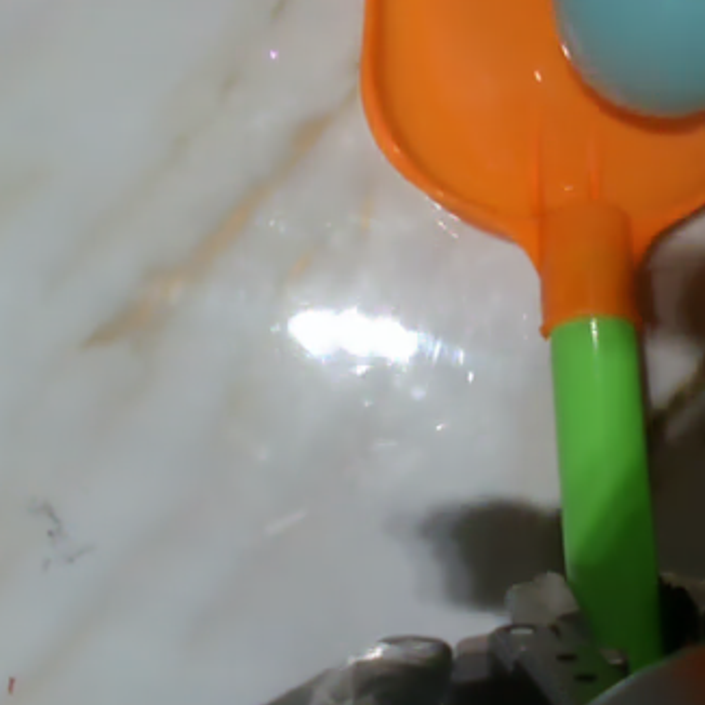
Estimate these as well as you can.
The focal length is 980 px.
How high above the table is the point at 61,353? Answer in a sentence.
It's 0.0 in up.
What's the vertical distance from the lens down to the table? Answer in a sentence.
It's 11.2 in up.
